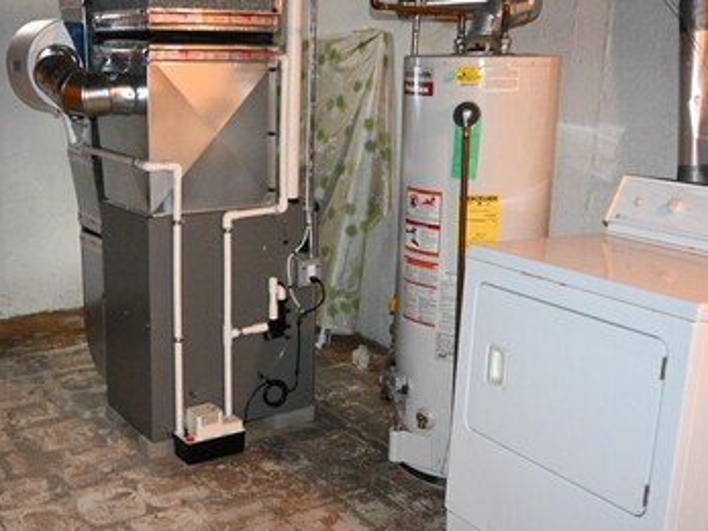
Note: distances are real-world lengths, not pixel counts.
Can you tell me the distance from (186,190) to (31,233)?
2.08 meters

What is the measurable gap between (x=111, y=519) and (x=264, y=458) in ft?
2.30

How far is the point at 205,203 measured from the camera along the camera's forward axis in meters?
3.18

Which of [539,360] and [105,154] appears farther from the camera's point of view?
[105,154]

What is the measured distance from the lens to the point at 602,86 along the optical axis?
11.1 feet

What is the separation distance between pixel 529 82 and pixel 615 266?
82 cm

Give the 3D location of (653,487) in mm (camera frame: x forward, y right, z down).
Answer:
(2089, 703, 525)

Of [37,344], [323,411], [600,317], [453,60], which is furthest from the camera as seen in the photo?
[37,344]

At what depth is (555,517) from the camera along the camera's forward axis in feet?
7.75

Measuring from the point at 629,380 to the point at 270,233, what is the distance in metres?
1.63

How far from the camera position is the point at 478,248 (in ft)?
8.29

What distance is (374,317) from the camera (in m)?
4.71

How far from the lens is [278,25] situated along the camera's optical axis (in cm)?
327

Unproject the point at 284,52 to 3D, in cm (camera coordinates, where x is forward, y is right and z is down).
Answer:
(327, -27, -83)

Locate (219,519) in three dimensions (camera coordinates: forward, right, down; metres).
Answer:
(2.82, -0.46, 0.86)

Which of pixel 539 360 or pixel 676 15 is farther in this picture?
pixel 676 15

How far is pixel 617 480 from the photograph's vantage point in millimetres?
2178

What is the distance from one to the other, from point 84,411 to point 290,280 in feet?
3.68

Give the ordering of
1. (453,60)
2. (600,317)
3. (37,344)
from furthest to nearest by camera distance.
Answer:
1. (37,344)
2. (453,60)
3. (600,317)

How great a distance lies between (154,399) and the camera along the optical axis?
3.17m

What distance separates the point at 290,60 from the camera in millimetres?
3258

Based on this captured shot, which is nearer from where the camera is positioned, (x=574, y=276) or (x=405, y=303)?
(x=574, y=276)

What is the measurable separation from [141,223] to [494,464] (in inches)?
58.5
